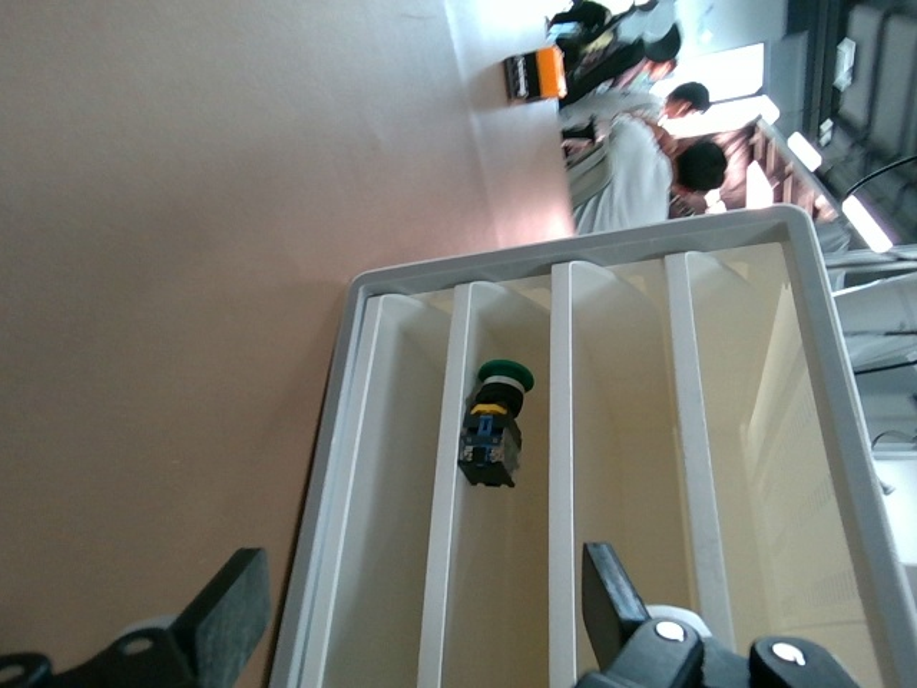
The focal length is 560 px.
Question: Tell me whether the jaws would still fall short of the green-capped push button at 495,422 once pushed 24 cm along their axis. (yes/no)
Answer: No

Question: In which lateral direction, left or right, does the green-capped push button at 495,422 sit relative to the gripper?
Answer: Pretty sure it's right.

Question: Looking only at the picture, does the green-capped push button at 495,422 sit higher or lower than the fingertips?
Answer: In the picture, the green-capped push button at 495,422 appears higher than the fingertips.

